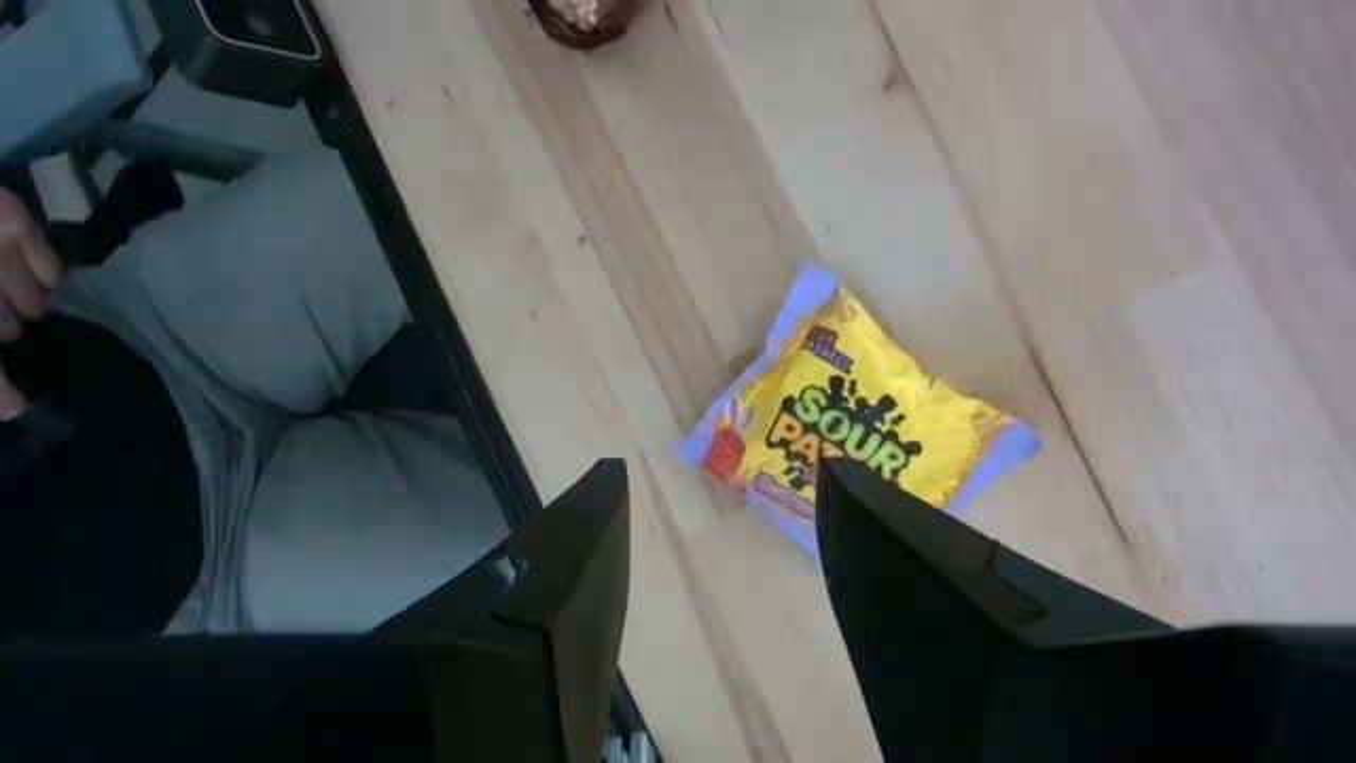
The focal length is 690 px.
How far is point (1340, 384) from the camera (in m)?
0.161
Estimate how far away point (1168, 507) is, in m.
0.179
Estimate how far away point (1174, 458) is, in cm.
17.7
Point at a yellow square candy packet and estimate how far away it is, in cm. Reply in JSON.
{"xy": [859, 424], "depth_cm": 19.1}
